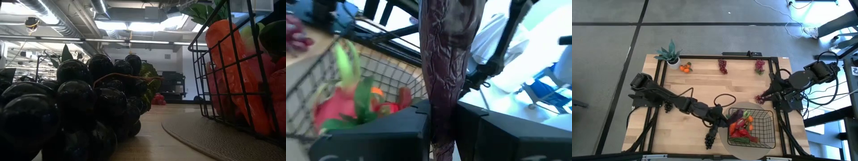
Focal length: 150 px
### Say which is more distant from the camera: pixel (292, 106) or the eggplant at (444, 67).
Pixel (292, 106), it's more distant.

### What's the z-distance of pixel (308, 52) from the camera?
It's about 35.5 centimetres away.

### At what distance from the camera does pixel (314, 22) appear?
Its depth is about 38.9 centimetres.

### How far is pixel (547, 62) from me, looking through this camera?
226.2 centimetres, roughly.

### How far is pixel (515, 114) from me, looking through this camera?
Maybe 219.1 centimetres.

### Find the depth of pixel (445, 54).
8.1 centimetres.

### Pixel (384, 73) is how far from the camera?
I'd say 44.1 centimetres.

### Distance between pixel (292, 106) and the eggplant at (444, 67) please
The distance is about 32.2 centimetres.

